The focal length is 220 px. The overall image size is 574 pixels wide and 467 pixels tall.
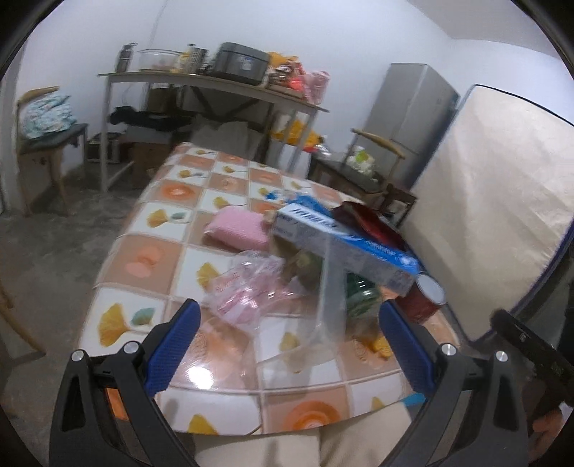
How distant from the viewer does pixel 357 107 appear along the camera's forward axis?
6.323ft

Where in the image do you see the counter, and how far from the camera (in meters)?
[150, 258], 0.233 meters

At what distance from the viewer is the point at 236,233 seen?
0.983ft

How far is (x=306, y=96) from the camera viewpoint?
916 millimetres

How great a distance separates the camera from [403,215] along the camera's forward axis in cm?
155.9

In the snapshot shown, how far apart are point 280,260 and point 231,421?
208mm

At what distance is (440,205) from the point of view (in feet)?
4.81

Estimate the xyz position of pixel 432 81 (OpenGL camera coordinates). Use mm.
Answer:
(1289, 1419, -1229)

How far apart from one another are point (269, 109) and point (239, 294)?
1.62 metres

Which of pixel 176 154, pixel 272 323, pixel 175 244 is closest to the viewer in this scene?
pixel 272 323

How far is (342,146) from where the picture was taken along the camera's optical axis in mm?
2201

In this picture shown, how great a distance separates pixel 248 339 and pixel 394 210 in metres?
1.58

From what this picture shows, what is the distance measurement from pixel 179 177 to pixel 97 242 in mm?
691

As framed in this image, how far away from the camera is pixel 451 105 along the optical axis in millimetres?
1359

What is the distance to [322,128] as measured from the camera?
207.1cm

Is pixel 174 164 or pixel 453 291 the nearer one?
pixel 174 164

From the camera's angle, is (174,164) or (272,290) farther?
(174,164)

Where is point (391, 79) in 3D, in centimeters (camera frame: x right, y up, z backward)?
(106.2, 163.9, -158.8)
